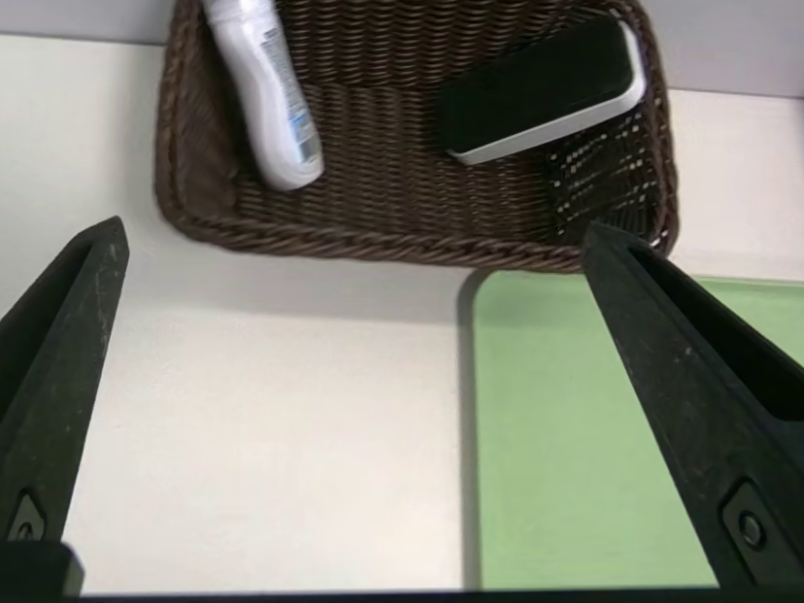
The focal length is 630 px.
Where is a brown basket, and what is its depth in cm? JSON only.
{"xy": [394, 21], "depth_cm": 42.9}
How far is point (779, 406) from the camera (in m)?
0.08
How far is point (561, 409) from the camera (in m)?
0.41
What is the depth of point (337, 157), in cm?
45.8
